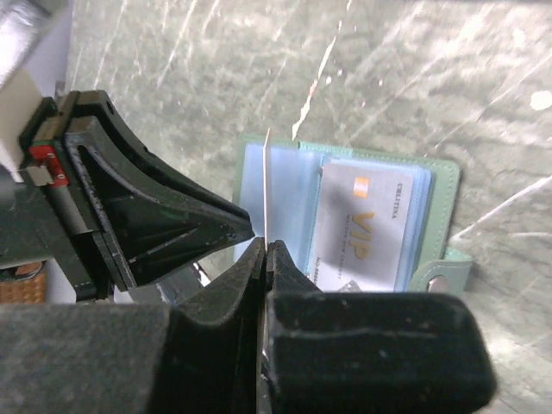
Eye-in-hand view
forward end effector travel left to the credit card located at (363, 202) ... 3.8 cm
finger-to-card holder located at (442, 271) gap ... 7.9 cm
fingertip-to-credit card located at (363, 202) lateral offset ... right: 4.8 cm
